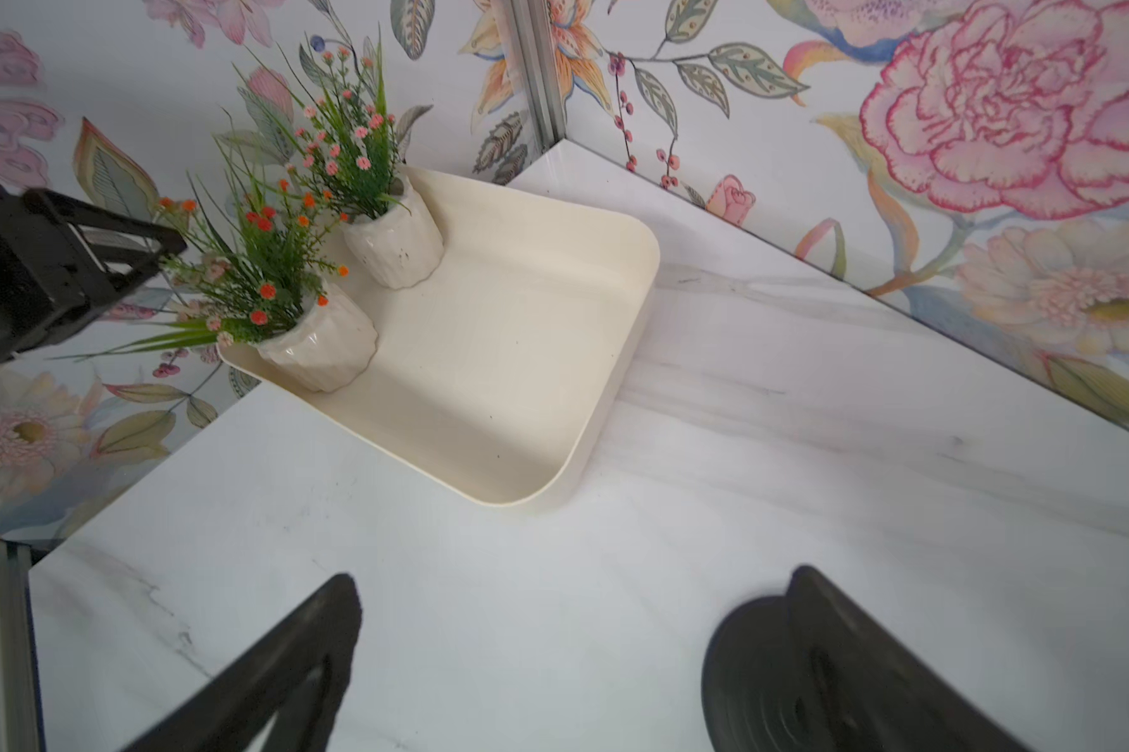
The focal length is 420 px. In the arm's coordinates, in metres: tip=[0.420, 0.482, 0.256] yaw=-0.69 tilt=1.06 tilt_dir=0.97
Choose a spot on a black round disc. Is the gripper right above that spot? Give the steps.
Black round disc: at (762, 663)
Going straight down, the gripper lands at: (622, 650)
Error right in the picture: about 0.086 m
Error up in the picture: about -0.007 m
Picture right, in the arm's axes = (cos(yaw), sin(yaw)) = (cos(-0.69), sin(-0.69)) = (0.771, -0.637)
Picture up, in the arm's axes = (-sin(yaw), cos(yaw)) = (0.637, 0.771)
Move = error right * picture right + error up * picture up = 0.086 * (0.771, -0.637) + (-0.007) * (0.637, 0.771) = (0.062, -0.060) m
Goal = tip + move = (0.420, 0.482) + (0.062, -0.060) = (0.482, 0.422) m
Length of the move = sqrt(0.062^2 + (-0.060)^2) = 0.086 m
Lined up (within 0.02 m)? 0.086 >= 0.02, so no
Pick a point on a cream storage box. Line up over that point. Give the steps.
Cream storage box: at (497, 340)
Going straight down, the gripper lands at: (622, 650)
Error right in the picture: about -0.107 m
Error up in the picture: about 0.242 m
Picture right, in the arm's axes = (cos(yaw), sin(yaw)) = (cos(-0.69), sin(-0.69)) = (0.771, -0.637)
Picture up, in the arm's axes = (-sin(yaw), cos(yaw)) = (0.637, 0.771)
Move = error right * picture right + error up * picture up = -0.107 * (0.771, -0.637) + 0.242 * (0.637, 0.771) = (0.072, 0.255) m
Goal = tip + move = (0.420, 0.482) + (0.072, 0.255) = (0.492, 0.737) m
Length of the move = sqrt(0.072^2 + 0.255^2) = 0.265 m
Lined up before moving (within 0.02 m)? 0.265 >= 0.02, so no
